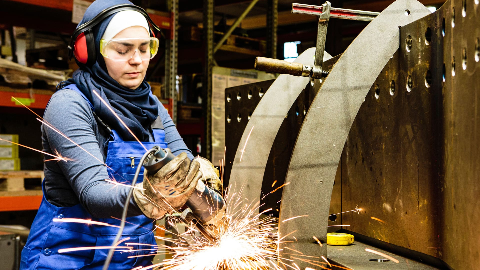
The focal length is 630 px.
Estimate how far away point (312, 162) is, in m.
1.375
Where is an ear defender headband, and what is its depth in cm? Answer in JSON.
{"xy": [87, 37], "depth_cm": 164.3}
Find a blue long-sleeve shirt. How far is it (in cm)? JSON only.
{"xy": [83, 164], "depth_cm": 148.2}
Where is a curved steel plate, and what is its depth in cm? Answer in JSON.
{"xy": [264, 132], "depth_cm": 188.1}
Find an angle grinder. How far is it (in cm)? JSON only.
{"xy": [198, 200], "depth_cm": 159.0}
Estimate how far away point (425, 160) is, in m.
1.381
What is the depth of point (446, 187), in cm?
130.8
